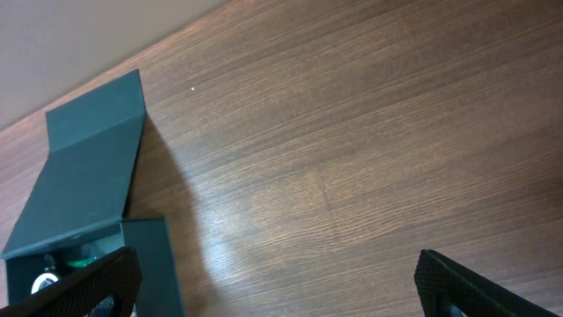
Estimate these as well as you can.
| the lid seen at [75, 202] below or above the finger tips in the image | above |
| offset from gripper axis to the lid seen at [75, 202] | 28 centimeters to the left, 14 centimeters down |
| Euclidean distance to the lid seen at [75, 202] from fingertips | 40 centimeters |
